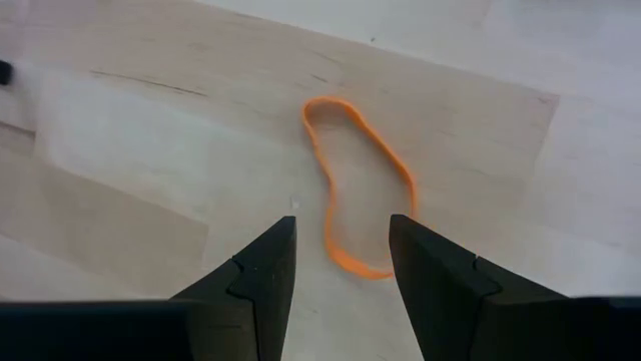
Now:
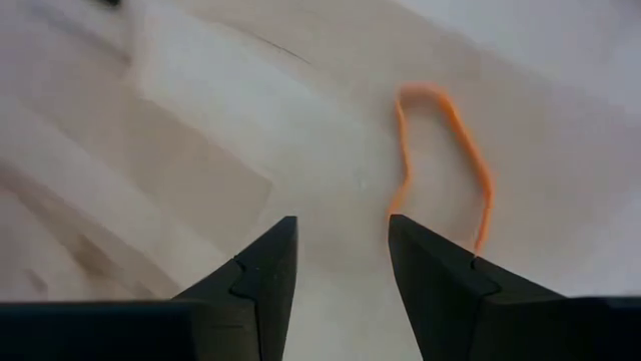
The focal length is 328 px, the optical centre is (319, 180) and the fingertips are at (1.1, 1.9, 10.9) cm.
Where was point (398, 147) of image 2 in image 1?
[315, 160]
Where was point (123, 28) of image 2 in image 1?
[18, 104]
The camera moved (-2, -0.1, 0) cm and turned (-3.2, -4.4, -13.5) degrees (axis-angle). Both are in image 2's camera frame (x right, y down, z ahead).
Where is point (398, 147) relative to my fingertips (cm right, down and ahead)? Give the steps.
In image 1: (315, 160)
Lens distortion: small
Without the rotation = (315, 160) rotated by (3.2, 4.4, 13.5) degrees = (347, 144)
Parallax in x = 347 - 398 = -51 px
Pixels from centre = 347 - 319 = 28 px
Depth = (focal length · move right - pixels from centre · move ahead) / parallax = (328 · (-2) - 28 · 0) / (-51) = (-656 - 0) / (-51) = -656 / (-51) = 12.9 cm
Right of the camera = (x - centre x) · depth / focal length = (398 - 319) · 12.9 / 328 = 3.1 cm
Down from the camera = (y - centre y) · depth / focal length = (147 - 180) · 12.9 / 328 = -1.3 cm
From the fingertips = (right, down, depth) - fingertips = (3.1, -1.3, 12.9) - (1.1, 1.9, 10.9) = (2.0, -3.2, 2.0) cm
Between the fingers? no
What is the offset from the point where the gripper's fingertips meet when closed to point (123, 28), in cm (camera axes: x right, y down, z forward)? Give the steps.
In image 1: (18, 104)
Lens distortion: small
Without the rotation = (18, 104) rotated by (3.2, 4.4, 13.5) degrees = (82, 27)
Parallax in x = 82 - 123 = -41 px
Pixels from centre = 82 - 319 = -237 px
Depth = (focal length · move right - pixels from centre · move ahead) / parallax = (328 · (-2) - (-237) · 0) / (-41) = (-656 - 0) / (-41) = -656 / (-41) = 16.0 cm
Right of the camera ≈ -9.7 cm
Down from the camera ≈ -7.5 cm
From the fingertips = (right, down, depth) - fingertips = (-9.7, -7.5, 16.0) - (1.1, 1.9, 10.9) = (-10.8, -9.4, 5.1) cm
Between the fingers? no
